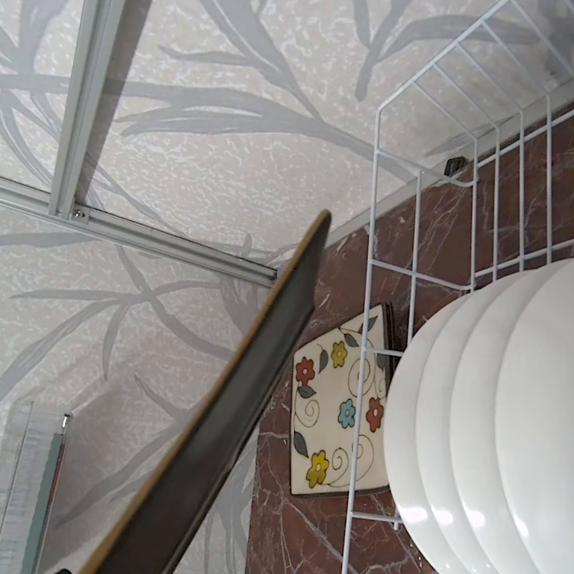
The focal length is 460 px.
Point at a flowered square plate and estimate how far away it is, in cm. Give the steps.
Position in the image: (333, 407)
Endpoints: (339, 493), (341, 324)
Size in the image = sqrt((341 - 339)^2 + (493 - 324)^2) = 169 px
True size: about 21.0 cm
Distance from the camera = focal length * true size / size in the image = 460 * 21.0 / 169 = 57.2 cm
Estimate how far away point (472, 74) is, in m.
0.451
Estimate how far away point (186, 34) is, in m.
0.447
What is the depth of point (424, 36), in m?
0.426
